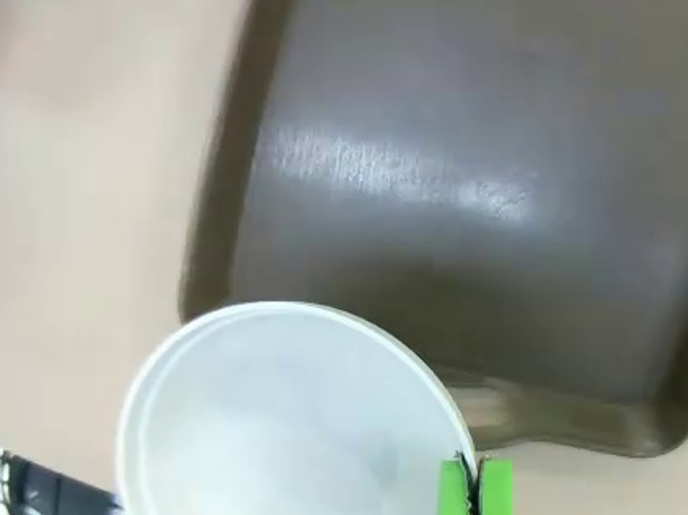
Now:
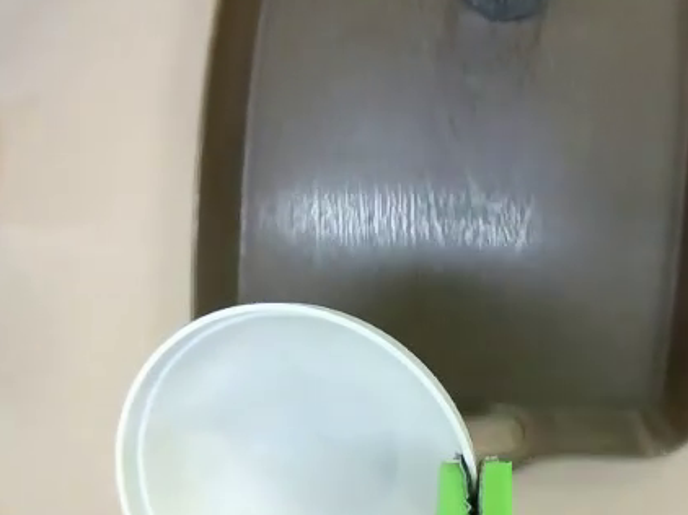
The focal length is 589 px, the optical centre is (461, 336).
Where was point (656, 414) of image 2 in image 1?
[650, 415]
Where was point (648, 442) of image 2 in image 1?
[639, 440]
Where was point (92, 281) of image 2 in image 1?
[88, 180]
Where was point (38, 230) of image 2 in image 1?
[41, 118]
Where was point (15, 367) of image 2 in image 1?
out of view
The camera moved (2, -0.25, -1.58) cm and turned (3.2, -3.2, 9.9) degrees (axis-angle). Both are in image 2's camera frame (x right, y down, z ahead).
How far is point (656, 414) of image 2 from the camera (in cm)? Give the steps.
In image 1: (650, 415)
Lens distortion: too large to triangulate
Depth ~ 33.4 cm
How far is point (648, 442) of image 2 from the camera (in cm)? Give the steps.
In image 1: (639, 440)
Lens distortion: too large to triangulate
Depth ~ 32.4 cm
